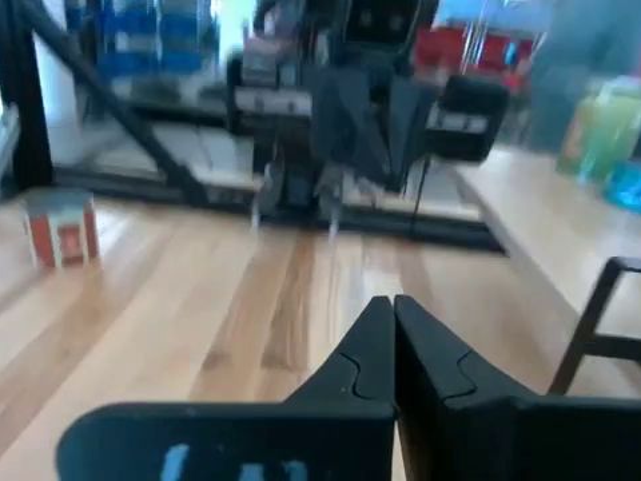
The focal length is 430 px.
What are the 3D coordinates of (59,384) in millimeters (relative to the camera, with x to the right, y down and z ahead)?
(-186, 103, 313)

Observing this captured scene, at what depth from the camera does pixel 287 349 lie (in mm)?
372

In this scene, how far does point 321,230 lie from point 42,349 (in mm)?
353

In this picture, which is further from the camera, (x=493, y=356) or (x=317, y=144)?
(x=493, y=356)

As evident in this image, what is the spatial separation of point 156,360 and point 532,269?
285 mm

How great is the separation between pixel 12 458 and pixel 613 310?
34.1 cm

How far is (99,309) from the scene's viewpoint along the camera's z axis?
0.394 metres

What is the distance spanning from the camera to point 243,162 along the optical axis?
3.392 feet

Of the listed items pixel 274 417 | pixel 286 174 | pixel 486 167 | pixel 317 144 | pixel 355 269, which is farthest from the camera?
pixel 286 174

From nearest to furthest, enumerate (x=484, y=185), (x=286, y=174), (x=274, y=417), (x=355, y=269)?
(x=274, y=417)
(x=484, y=185)
(x=355, y=269)
(x=286, y=174)

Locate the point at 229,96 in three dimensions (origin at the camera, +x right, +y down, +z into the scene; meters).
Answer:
(-0.060, -0.095, 0.286)

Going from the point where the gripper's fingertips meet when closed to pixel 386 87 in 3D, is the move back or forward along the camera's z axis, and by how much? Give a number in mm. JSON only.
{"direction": "forward", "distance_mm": 159}

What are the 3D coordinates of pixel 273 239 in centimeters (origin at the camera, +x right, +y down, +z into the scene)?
(-6.0, -0.1, 55.9)

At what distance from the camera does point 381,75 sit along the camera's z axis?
0.272 meters

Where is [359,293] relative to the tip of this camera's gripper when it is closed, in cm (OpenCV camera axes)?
(2.7, 3.9, 35.9)

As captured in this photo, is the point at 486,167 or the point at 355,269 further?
the point at 355,269

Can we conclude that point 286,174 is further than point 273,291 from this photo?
Yes

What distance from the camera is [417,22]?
0.277 m

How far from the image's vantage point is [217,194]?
627mm

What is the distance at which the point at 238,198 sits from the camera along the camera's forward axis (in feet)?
2.059

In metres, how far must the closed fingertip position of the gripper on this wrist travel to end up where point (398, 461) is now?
0.219

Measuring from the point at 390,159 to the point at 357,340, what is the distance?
175 millimetres

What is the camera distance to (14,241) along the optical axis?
18.98 inches

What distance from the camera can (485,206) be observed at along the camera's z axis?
13.11 inches

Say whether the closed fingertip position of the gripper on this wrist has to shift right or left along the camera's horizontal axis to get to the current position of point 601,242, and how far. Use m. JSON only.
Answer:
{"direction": "right", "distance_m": 0.177}

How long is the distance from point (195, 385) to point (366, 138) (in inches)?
8.73

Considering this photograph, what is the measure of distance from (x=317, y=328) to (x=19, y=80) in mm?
482
